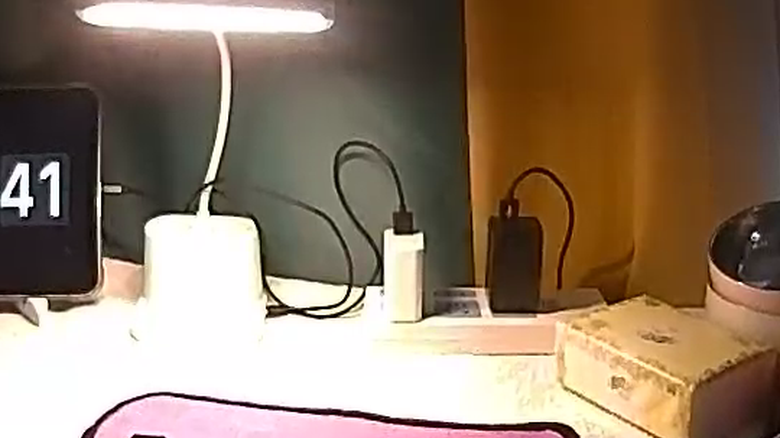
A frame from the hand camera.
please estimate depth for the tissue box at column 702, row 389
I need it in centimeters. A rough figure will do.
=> 52
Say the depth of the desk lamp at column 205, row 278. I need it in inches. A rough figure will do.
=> 26
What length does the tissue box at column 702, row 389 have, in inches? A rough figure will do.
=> 6
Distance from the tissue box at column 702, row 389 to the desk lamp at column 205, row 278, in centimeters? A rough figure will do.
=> 38
